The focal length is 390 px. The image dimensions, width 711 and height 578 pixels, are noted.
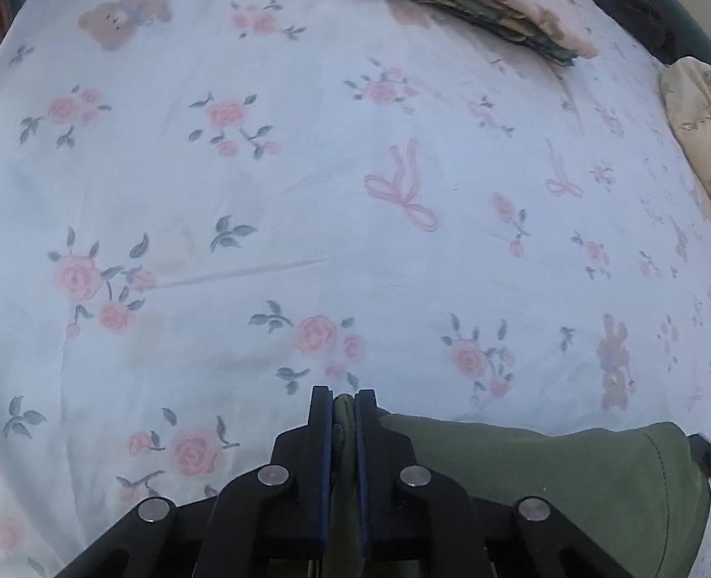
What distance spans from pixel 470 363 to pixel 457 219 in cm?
8.6

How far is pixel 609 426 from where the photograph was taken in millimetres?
232

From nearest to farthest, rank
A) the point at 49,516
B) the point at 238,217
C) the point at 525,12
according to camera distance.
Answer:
1. the point at 49,516
2. the point at 238,217
3. the point at 525,12

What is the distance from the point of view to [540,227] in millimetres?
255

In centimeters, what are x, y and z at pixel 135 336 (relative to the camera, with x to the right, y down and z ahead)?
(-9.0, 1.9, 14.0)

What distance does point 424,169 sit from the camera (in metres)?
0.227

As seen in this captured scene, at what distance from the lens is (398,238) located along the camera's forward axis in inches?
8.07

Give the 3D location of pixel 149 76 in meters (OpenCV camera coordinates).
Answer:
(-0.116, -0.123, 0.175)

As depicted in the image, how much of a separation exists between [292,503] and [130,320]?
0.376 ft

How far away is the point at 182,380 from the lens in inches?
5.62

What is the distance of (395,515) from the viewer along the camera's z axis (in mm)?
63

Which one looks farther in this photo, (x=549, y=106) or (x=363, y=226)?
(x=549, y=106)

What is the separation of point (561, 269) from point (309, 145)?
7.56 inches

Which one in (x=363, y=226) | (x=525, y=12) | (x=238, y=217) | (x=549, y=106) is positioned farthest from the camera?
(x=549, y=106)

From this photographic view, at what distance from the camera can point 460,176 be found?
0.781 ft

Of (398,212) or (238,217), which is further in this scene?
(398,212)

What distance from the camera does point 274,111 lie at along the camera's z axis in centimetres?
19.9

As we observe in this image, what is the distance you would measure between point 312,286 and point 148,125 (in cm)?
12.3

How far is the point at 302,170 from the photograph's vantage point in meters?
0.195

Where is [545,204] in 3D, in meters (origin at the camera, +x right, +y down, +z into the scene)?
(0.144, -0.065, 0.265)

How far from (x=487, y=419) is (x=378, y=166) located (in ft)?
0.505

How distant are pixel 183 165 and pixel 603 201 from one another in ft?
1.121

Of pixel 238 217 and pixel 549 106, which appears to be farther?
pixel 549 106
